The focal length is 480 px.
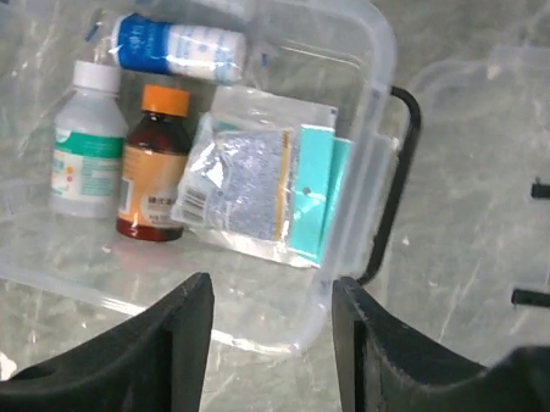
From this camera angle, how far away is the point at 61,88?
13.96 inches

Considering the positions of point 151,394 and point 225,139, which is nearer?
point 151,394

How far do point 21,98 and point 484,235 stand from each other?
0.346 metres

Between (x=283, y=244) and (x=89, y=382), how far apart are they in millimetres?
243

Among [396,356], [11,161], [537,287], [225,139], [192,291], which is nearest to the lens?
[396,356]

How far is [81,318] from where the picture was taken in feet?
1.257

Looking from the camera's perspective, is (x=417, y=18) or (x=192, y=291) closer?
(x=192, y=291)

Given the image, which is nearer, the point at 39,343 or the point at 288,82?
the point at 288,82

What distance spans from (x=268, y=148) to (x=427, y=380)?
0.230 metres

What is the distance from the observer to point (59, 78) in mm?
354

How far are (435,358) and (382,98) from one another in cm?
14.4

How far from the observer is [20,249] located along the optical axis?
26.7 centimetres

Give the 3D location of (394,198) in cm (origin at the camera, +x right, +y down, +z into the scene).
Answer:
(6.4, -0.4, 25.5)

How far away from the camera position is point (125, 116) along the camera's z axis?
0.348 metres

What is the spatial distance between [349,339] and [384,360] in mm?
35

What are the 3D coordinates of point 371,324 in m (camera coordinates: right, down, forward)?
(0.020, 0.025, 0.098)

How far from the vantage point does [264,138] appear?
28.5 centimetres

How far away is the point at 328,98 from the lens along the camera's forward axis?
1.056 feet

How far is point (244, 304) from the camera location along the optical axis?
357 millimetres

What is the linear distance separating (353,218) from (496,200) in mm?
150

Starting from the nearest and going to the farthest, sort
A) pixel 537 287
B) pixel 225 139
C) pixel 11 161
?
1. pixel 225 139
2. pixel 537 287
3. pixel 11 161

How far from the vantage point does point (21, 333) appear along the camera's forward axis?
15.58 inches

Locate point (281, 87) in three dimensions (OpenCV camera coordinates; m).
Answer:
(0.004, -0.080, 0.326)
